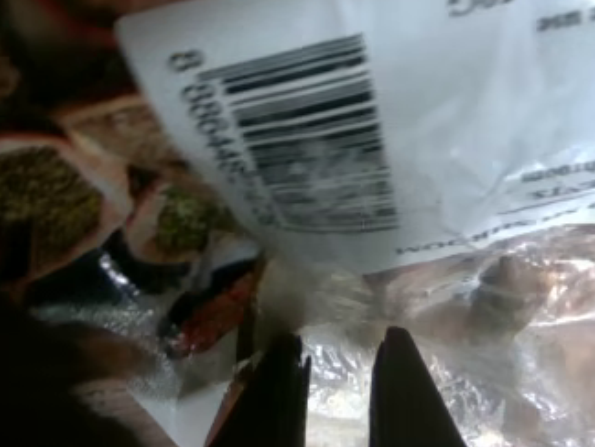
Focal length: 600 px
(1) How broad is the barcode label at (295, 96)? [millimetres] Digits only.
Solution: 14
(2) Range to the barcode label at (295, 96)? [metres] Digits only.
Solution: 0.058
